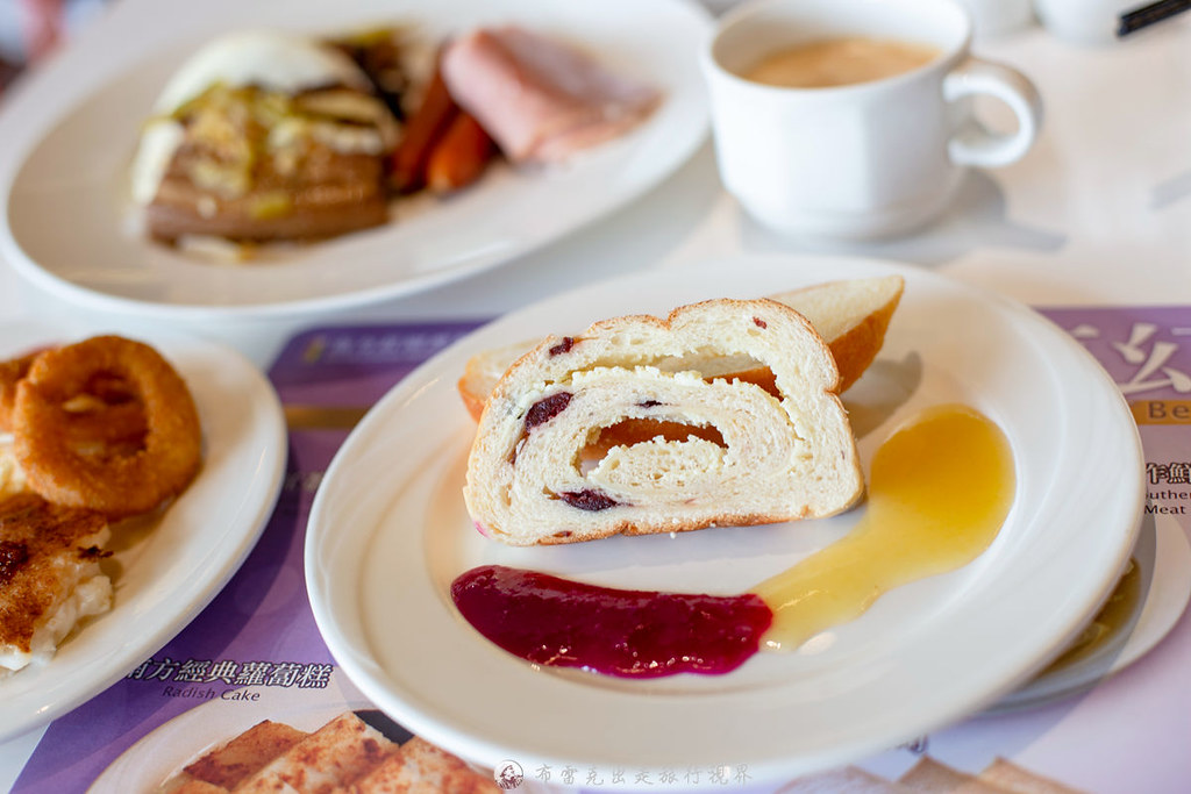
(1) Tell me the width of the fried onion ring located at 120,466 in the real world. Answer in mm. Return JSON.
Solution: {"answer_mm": 55}
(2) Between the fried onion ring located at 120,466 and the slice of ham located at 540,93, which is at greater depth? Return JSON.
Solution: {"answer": "slice of ham"}
